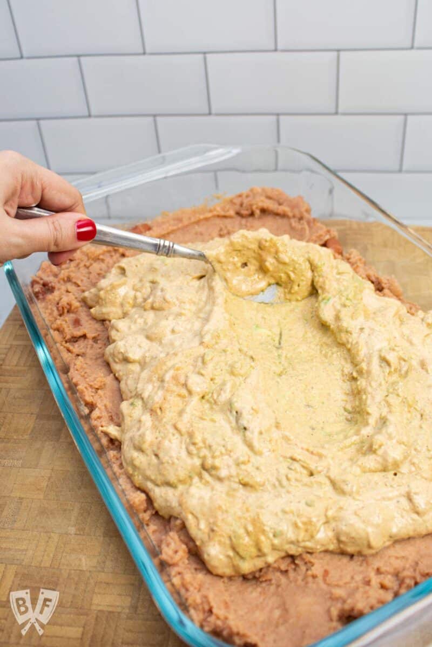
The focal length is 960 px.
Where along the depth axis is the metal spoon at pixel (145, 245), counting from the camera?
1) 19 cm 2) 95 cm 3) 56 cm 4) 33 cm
3) 56 cm
